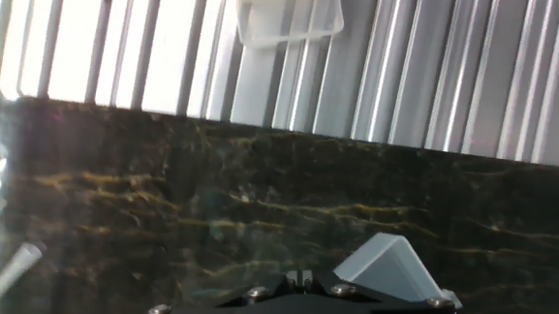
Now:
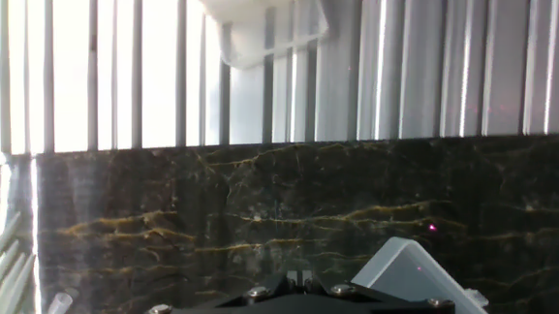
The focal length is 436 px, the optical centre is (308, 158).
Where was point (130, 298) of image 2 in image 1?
[101, 259]
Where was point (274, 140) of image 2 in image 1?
[274, 125]
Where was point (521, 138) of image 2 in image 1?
[496, 161]
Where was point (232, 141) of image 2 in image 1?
[232, 119]
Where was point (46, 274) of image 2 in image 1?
[16, 222]
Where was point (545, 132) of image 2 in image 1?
[518, 160]
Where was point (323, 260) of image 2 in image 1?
[301, 249]
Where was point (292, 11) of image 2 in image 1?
[311, 7]
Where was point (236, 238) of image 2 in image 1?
[221, 215]
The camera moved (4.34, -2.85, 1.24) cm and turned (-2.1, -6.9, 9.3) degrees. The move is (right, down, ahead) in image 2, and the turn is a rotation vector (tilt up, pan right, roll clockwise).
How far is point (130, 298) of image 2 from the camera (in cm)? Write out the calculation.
Same point in image 1: (101, 259)
Lens distortion: small
Without the rotation = (101, 259) rotated by (2.1, 6.9, -9.3) degrees = (180, 264)
Disparity in x = 180 - 130 = 50 px
Pixels from centre = 180 - 308 = -128 px
Depth = (focal length · move right - pixels from centre · move ahead) / disparity = (436 · 4.34 - (-128) · 1.24) / 50 = (1892.24 - (-158.72)) / 50 = 2050.96 / 50 = 41.0 cm
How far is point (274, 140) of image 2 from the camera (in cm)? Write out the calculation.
Same point in image 1: (274, 125)
Lens distortion: small
Without the rotation = (274, 125) rotated by (2.1, 6.9, -9.3) degrees = (320, 111)
Disparity in x = 320 - 274 = 46 px
Pixels from centre = 320 - 308 = 12 px
Depth = (focal length · move right - pixels from centre · move ahead) / disparity = (436 · 4.34 - 12 · 1.24) / 46 = (1892.24 - 14.88) / 46 = 1877.36 / 46 = 40.8 cm
